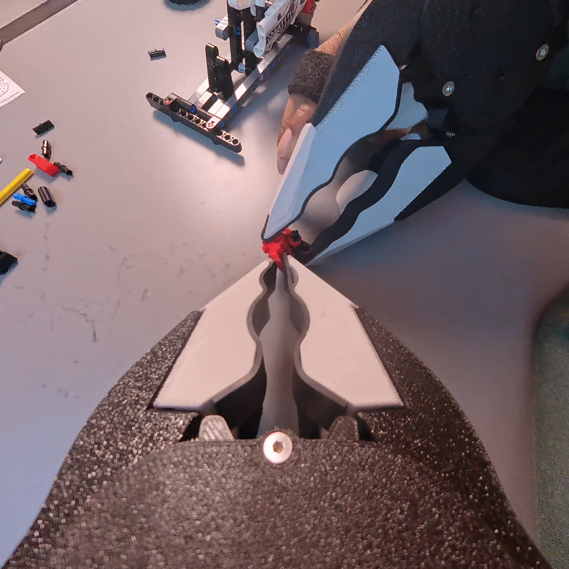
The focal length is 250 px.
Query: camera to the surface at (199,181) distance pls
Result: roughly 8.0 in
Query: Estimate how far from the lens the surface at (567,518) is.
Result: roughly 3.8 in
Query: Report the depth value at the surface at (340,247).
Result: roughly 6.2 in
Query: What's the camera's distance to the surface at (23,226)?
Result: roughly 7.5 in
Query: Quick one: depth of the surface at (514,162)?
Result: roughly 7.0 in
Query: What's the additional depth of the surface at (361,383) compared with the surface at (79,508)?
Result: roughly 0.9 in
